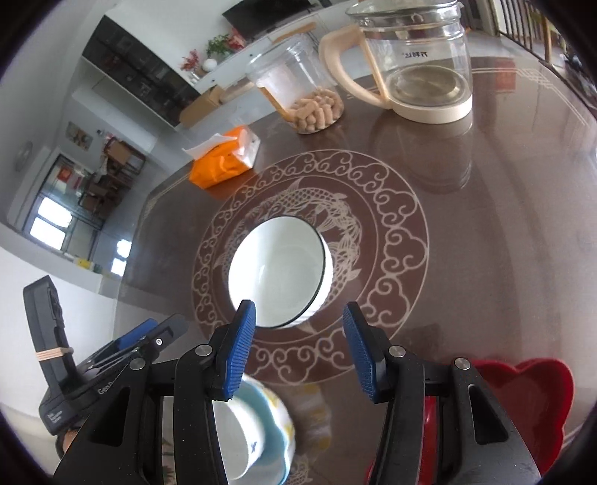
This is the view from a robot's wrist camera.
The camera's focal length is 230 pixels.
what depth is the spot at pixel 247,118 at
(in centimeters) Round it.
175 centimeters

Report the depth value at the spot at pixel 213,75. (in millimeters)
2108 millimeters

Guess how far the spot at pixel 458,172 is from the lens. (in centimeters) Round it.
21 centimeters

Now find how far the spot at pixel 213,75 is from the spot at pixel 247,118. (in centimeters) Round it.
120 centimeters

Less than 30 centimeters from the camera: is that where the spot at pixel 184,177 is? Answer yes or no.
No

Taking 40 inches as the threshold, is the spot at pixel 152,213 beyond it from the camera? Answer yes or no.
No

